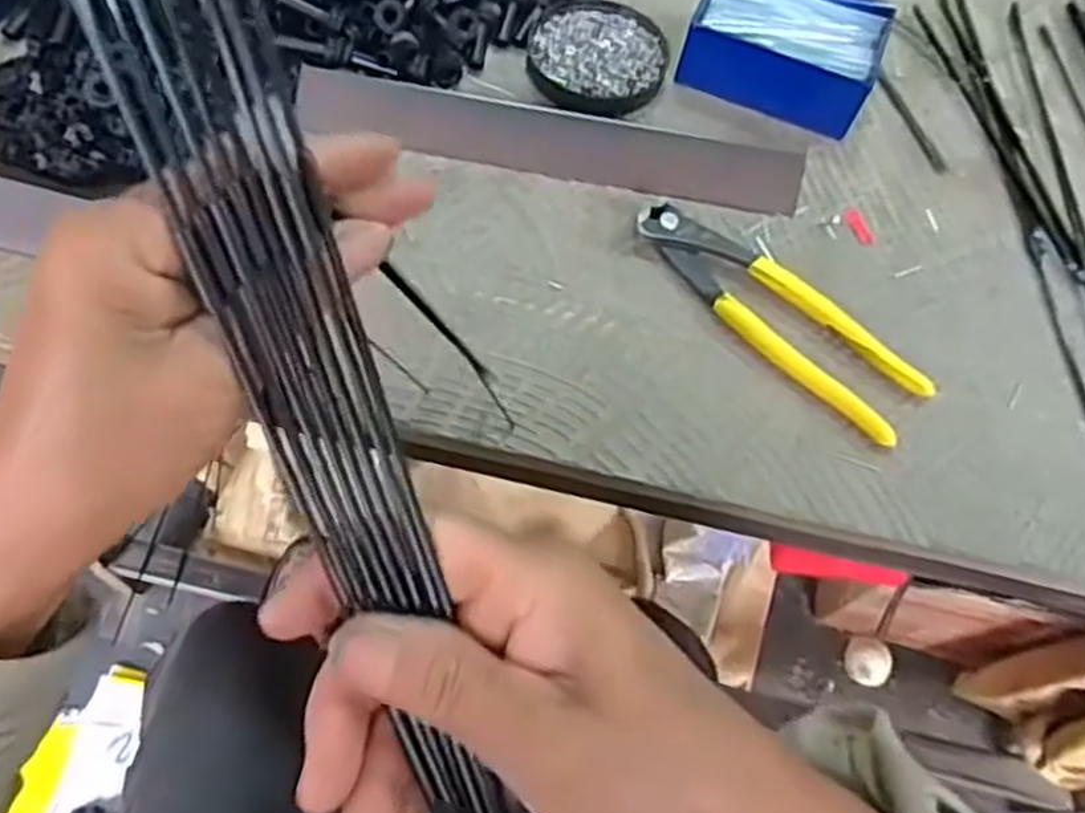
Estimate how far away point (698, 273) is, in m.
0.449
